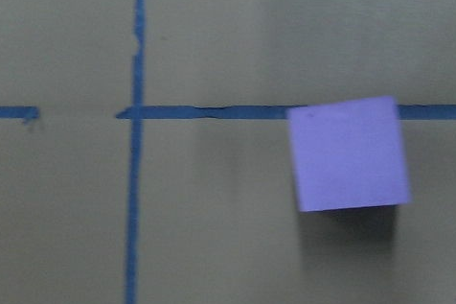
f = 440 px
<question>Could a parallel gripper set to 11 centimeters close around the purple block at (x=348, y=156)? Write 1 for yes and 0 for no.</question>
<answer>1</answer>
